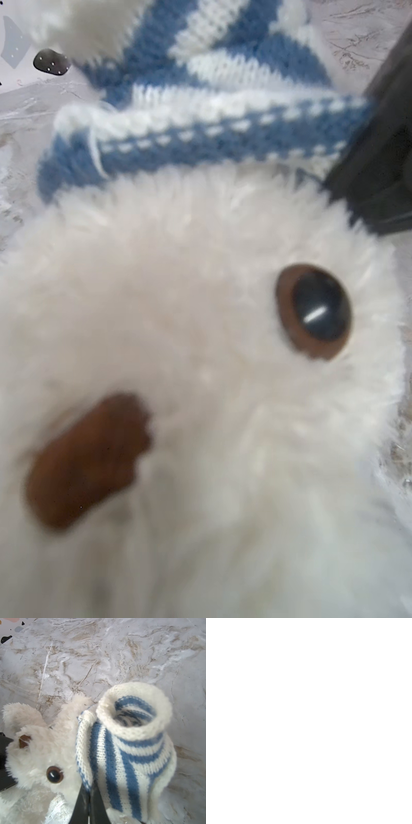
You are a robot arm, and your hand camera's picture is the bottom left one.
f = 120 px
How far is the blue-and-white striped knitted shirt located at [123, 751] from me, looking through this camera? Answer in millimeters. 86mm.
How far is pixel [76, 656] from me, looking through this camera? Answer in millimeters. 336mm.
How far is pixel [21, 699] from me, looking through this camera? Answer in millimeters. 299mm.
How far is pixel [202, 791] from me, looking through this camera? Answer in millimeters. 218mm.
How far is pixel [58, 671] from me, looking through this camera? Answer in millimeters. 323mm.
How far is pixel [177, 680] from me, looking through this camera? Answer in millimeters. 291mm.
